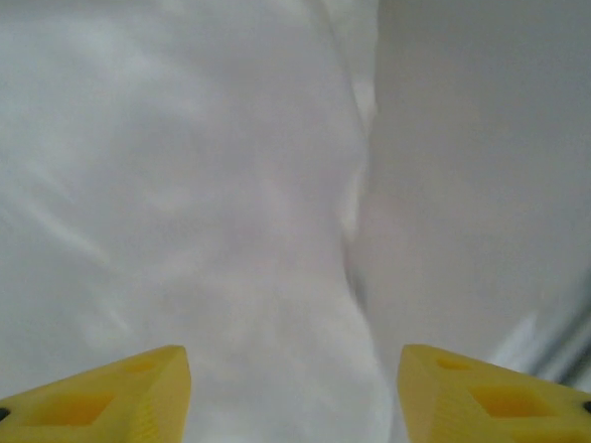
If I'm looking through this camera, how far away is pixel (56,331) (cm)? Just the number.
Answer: 25.7
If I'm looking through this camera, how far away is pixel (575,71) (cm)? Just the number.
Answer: 30.7
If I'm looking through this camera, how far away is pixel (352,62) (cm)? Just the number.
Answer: 31.2
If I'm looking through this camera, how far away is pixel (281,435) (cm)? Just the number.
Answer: 23.9
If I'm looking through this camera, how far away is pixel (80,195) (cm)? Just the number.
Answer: 28.4
